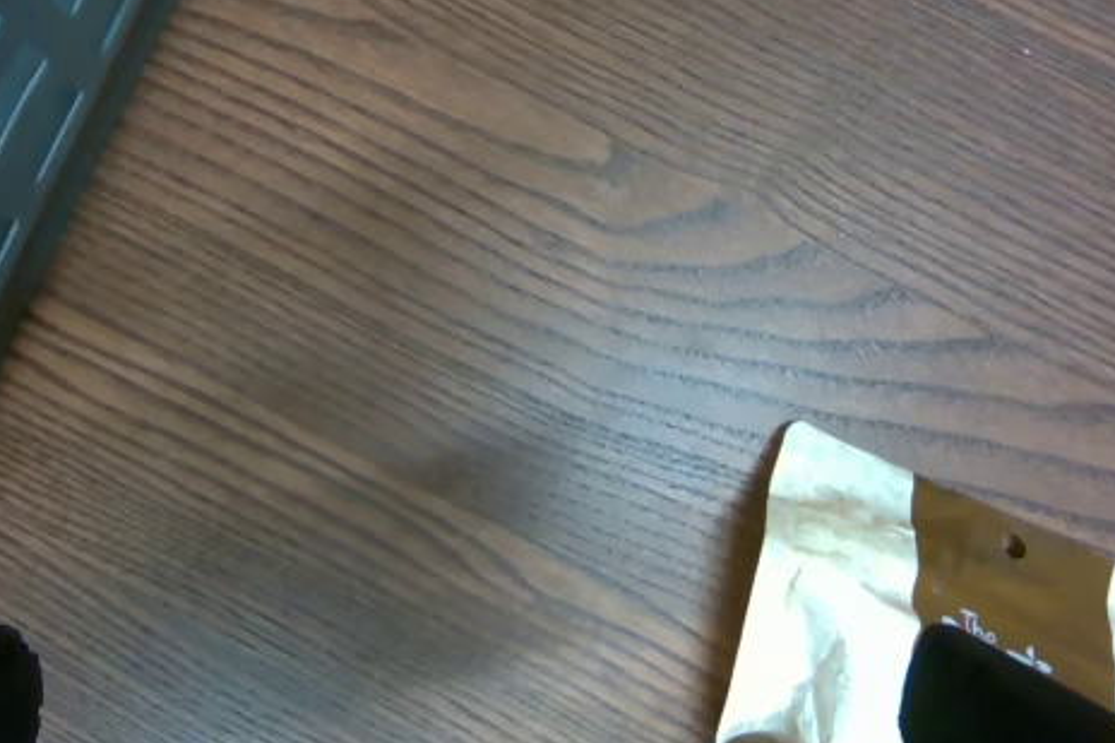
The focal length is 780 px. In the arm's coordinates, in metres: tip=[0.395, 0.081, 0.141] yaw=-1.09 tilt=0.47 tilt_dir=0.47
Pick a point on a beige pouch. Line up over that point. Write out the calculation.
Beige pouch: pixel (892, 559)
Spot straight below the gripper: (448, 512)
Error right in the picture ≈ 0.129 m
Error up in the picture ≈ -0.010 m
Picture right, in the arm's axes = (cos(yaw), sin(yaw)) = (cos(-1.09), sin(-1.09)) = (0.462, -0.887)
Picture up, in the arm's axes = (-sin(yaw), cos(yaw)) = (0.887, 0.462)
Move = error right × picture right + error up × picture up = 0.129 × (0.462, -0.887) + (-0.010) × (0.887, 0.462) = (0.051, -0.119) m
Goal = tip + move = (0.395, 0.081) + (0.051, -0.119) = (0.446, -0.038) m
Distance to move = √(0.051² + (-0.119)²) = 0.129 m
Already lined up (within 0.02 m)? 0.129 ≥ 0.02, so no
